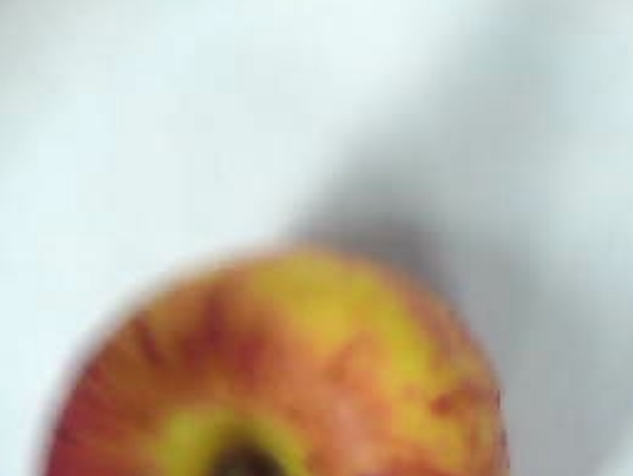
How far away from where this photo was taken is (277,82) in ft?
0.687

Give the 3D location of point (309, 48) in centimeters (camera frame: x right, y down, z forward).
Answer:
(-0.1, -3.6, 20.7)

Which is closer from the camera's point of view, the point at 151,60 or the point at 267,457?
the point at 267,457

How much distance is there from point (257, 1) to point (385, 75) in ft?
0.091

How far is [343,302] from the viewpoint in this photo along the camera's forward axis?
146 millimetres

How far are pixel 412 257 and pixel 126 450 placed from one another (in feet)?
0.260

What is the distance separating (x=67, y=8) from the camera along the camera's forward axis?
7.86 inches

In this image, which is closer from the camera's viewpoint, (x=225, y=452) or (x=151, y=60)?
(x=225, y=452)

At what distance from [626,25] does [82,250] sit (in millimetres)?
108

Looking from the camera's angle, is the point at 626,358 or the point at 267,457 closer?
the point at 267,457

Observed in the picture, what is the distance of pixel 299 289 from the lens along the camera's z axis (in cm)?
14.8

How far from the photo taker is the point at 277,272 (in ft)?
0.493

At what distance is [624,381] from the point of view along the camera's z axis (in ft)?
0.671

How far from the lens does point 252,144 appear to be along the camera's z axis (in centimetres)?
21.1

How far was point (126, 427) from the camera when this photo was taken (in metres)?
0.148

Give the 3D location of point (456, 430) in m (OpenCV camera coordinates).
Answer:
(0.018, 0.024, 0.143)

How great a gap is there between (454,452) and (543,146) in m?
0.080

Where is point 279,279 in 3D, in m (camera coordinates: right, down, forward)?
(-0.005, 0.006, 0.149)

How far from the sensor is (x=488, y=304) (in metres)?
0.208

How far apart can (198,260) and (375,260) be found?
3.4 centimetres

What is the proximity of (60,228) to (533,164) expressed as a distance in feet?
0.295
